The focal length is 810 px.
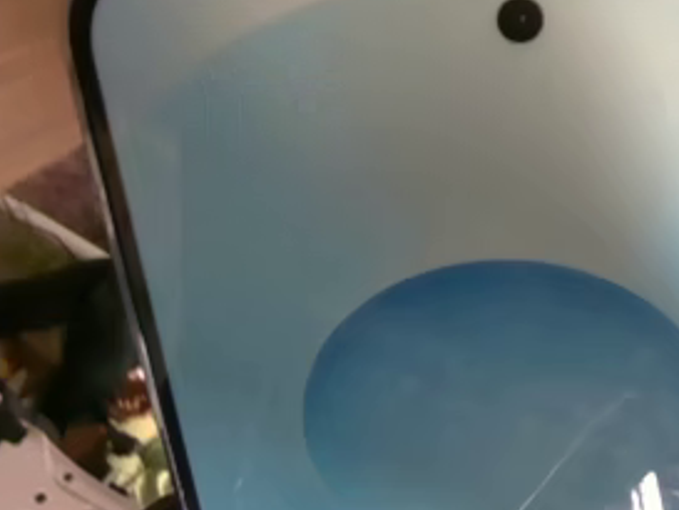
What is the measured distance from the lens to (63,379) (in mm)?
2045

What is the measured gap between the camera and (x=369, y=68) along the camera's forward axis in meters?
0.07

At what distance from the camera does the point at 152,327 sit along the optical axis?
8.0cm

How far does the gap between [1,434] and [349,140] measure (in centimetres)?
50.3

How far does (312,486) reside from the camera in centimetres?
8.5

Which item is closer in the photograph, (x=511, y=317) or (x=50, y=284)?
(x=511, y=317)

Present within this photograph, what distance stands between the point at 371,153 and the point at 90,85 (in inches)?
0.92

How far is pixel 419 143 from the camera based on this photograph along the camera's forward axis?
2.62 inches

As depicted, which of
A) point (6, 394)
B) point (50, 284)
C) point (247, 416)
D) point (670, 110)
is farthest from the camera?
point (50, 284)

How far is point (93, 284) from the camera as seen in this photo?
198.5 cm

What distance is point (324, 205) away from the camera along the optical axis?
71 mm

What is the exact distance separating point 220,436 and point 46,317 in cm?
201.8

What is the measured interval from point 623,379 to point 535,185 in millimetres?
21

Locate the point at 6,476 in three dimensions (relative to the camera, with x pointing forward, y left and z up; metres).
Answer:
(0.512, 0.188, -0.128)

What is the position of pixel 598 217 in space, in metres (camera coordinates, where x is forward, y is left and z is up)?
(0.066, -0.022, 0.003)

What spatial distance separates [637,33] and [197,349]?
4.9 cm

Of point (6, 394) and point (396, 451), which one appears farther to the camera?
point (6, 394)

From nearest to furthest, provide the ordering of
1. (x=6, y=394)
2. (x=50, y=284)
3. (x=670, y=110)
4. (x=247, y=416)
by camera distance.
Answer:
(x=670, y=110) → (x=247, y=416) → (x=6, y=394) → (x=50, y=284)

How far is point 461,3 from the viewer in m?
0.06

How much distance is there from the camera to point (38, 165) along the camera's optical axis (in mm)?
794

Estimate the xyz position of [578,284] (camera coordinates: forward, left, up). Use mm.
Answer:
(69, -21, -3)

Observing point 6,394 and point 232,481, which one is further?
point 6,394
